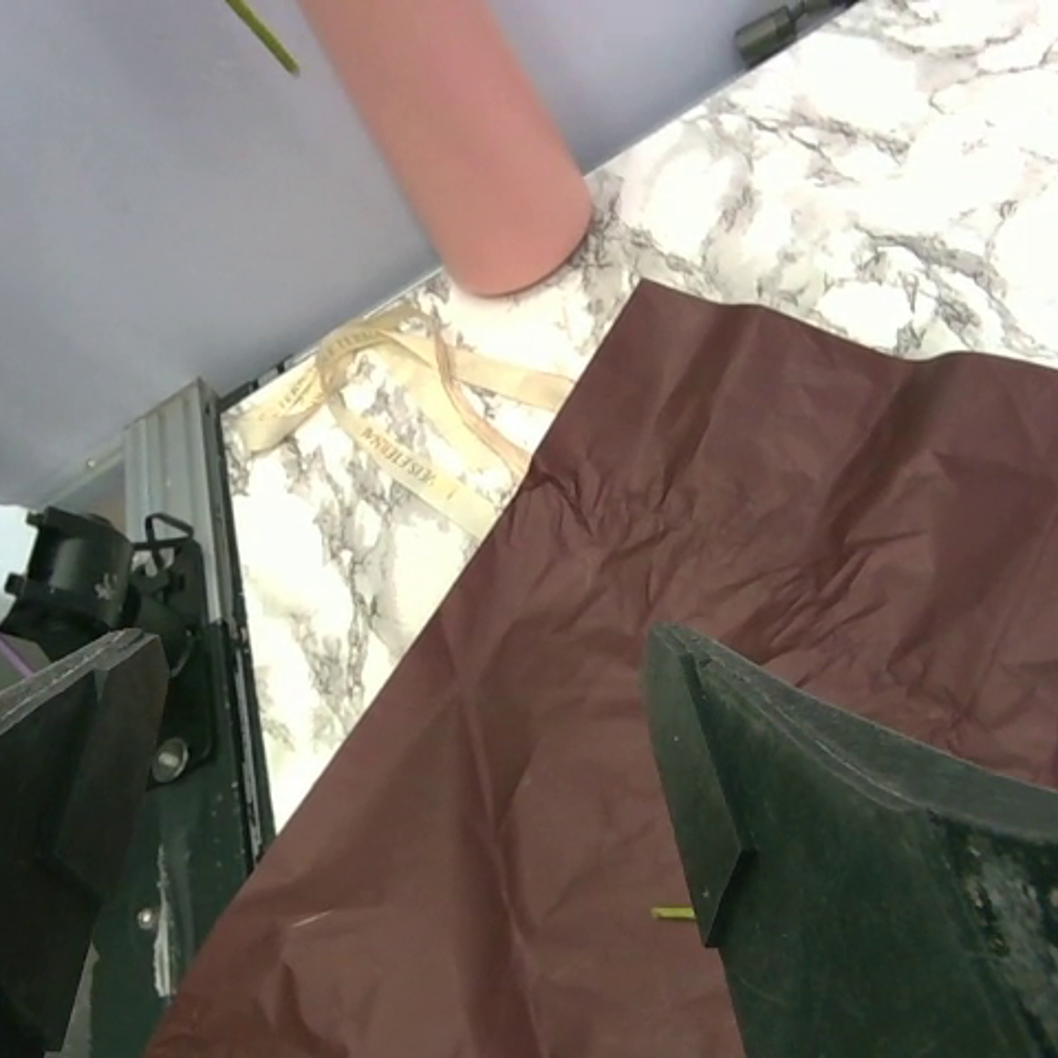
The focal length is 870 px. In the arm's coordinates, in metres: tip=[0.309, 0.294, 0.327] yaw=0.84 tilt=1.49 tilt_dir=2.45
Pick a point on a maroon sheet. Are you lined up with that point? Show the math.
Maroon sheet: pixel (904, 534)
Spot straight below the gripper: (743, 939)
Gap right in the image ~ 0.114 m
Gap up in the image ~ 0.171 m
Image right, in the arm's axes = (cos(yaw), sin(yaw)) = (cos(0.84), sin(0.84)) = (0.667, 0.745)
Image up, in the arm's axes = (-sin(yaw), cos(yaw)) = (-0.745, 0.667)
Move = gap right * image right + gap up * image up = 0.114 * (0.667, 0.745) + 0.171 * (-0.745, 0.667) = (-0.051, 0.199) m
New position = tip + move = (0.309, 0.294) + (-0.051, 0.199) = (0.258, 0.493) m
Length of the move = sqrt((-0.051)**2 + 0.199**2) = 0.205 m
Lined up (within 0.02 m)? 0.205 >= 0.02, so no
